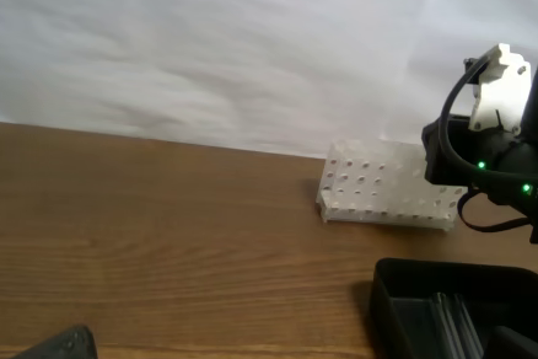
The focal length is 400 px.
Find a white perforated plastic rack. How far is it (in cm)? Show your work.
Location: (375, 188)
Edge pixels: (389, 222), (395, 143)
Apparent size = √((395 - 389)² + (222 - 143)²) = 79 px
Actual size ≈ 10.3 cm
Distance from the camera = focal length × actual size / apparent size = 400 × 10.3 / 79 = 52.2 cm
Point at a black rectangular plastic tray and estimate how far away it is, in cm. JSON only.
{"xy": [511, 296], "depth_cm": 40.5}
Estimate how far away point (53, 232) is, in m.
0.388
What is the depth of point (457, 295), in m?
0.397
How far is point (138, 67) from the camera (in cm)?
55.1
